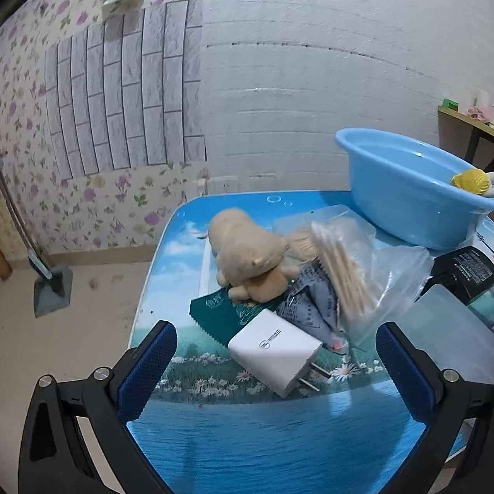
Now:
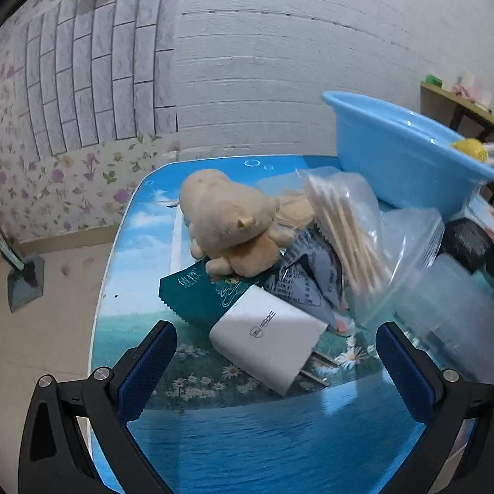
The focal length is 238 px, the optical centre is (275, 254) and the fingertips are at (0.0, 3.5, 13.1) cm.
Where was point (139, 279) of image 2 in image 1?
[171, 299]
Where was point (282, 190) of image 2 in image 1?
[296, 228]
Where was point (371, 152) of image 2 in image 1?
[377, 190]
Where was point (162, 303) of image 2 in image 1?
[191, 319]
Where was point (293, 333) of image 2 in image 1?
[294, 347]
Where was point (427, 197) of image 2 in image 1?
[430, 229]
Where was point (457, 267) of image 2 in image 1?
[450, 296]
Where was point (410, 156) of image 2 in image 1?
[412, 193]
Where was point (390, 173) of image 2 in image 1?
[395, 209]
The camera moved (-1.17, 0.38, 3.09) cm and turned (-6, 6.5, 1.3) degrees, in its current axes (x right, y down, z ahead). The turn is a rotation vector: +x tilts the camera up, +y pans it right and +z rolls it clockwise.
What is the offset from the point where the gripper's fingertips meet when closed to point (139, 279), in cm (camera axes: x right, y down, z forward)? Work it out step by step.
Match in image 1: (171, 299)
Lens distortion: too large to triangulate
Depth ≈ 14.6 cm
Right of the camera ≈ -9.5 cm
Down from the camera ≈ 1.8 cm
Offset = (right, down, depth) - fingertips = (-9.5, 1.8, 14.6) - (0.0, 3.5, 13.1) = (-9.5, -1.7, 1.5) cm
Is that point where the fingertips would close? no
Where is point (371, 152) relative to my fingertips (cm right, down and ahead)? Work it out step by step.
Match in image 1: (377, 190)
Lens distortion: too large to triangulate
Depth ≈ 20.2 cm
Right of the camera ≈ 9.3 cm
Down from the camera ≈ -9.9 cm
Offset = (right, down, depth) - fingertips = (9.3, -9.9, 20.2) - (0.0, 3.5, 13.1) = (9.3, -13.4, 7.1) cm
Is that point where the fingertips would close? no
